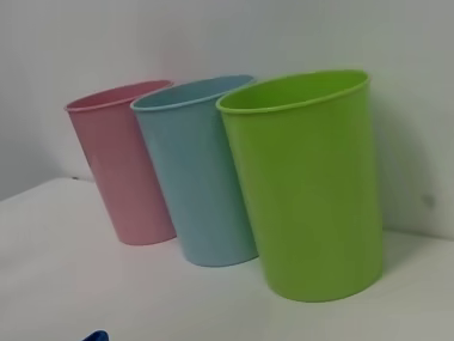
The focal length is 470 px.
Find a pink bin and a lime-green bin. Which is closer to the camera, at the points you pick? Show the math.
Pink bin: at (112, 140), depth ≈ 65.7 cm
Lime-green bin: at (305, 164), depth ≈ 44.8 cm
Compare the depths: 44.8 < 65.7
Answer: lime-green bin
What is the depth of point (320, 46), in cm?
57.8
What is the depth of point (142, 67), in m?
0.80
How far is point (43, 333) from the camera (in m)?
0.56
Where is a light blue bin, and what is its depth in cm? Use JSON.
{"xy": [190, 151], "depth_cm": 56.2}
